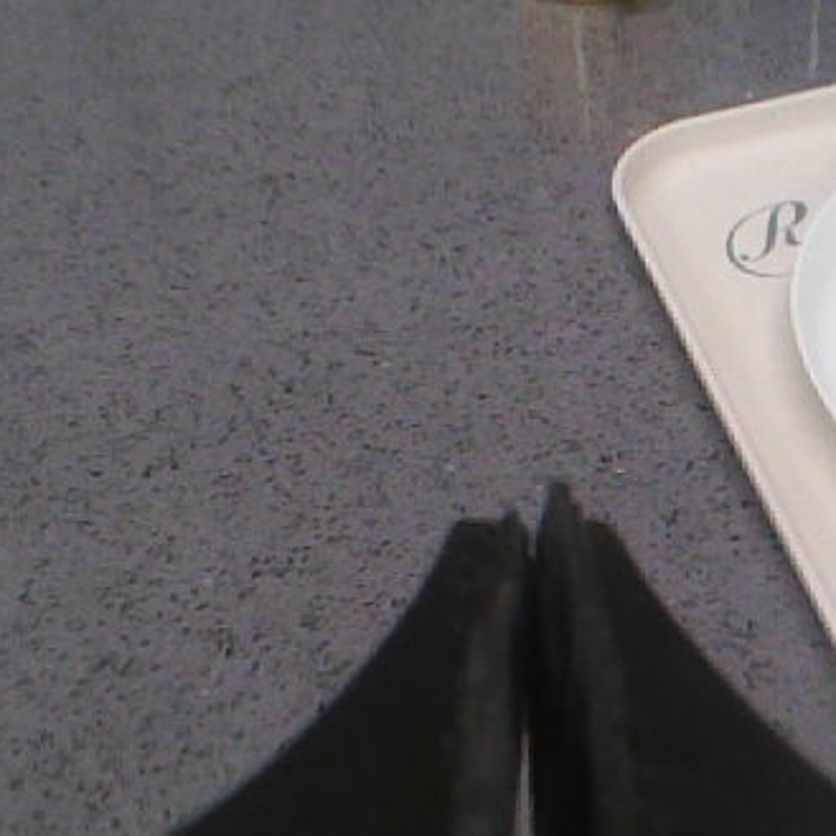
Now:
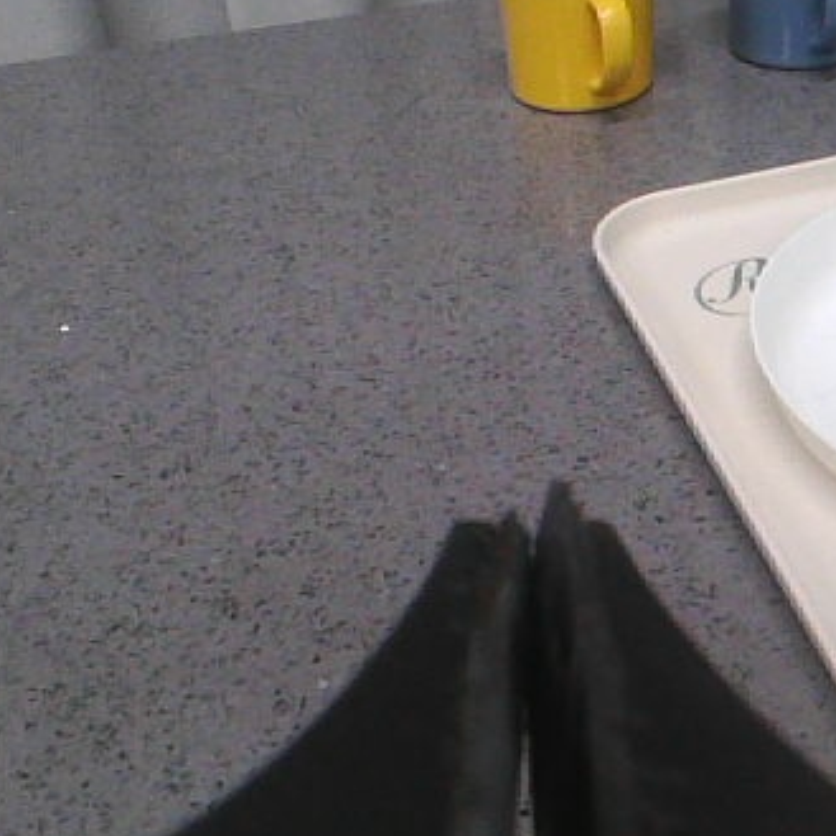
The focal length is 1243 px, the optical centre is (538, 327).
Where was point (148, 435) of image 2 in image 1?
[129, 422]
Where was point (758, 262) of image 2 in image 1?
[795, 208]
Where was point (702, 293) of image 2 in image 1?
[733, 247]
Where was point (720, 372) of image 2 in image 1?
[753, 347]
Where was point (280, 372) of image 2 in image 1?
[270, 342]
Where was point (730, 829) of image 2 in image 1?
on the gripper
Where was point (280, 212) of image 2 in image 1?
[264, 129]
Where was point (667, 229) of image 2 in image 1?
[692, 161]
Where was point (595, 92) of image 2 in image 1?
out of view
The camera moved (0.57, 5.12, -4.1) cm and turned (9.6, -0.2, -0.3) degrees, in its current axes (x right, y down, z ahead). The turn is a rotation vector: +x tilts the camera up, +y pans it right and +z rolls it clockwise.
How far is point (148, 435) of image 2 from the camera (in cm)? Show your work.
In image 1: (129, 422)
Lens distortion: small
With the camera's turn undone = (129, 422) rotated by (-9.6, 0.2, 0.3) degrees = (122, 634)
Shift in y = 634 − 435 = 199 px
Pixels from centre = 634 − 327 = 307 px
Depth = (focal length × move down − pixels from centre × move ahead) ÷ shift = (1243 × 5.12 − 307 × (-4.1)) ÷ 199 = (6364.16 − (-1258.7)) ÷ 199 = 7622.86 ÷ 199 = 38.3 cm
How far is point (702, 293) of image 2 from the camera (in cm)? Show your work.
In image 1: (733, 247)
Lens distortion: small
With the camera's turn undone = (733, 247) rotated by (-9.6, 0.2, 0.3) degrees = (738, 457)
Shift in y = 457 − 293 = 164 px
Pixels from centre = 457 − 327 = 130 px
Depth = (focal length × move down − pixels from centre × move ahead) ÷ shift = (1243 × 5.12 − 130 × (-4.1)) ÷ 164 = (6364.16 − (-533)) ÷ 164 = 6897.16 ÷ 164 = 42.1 cm
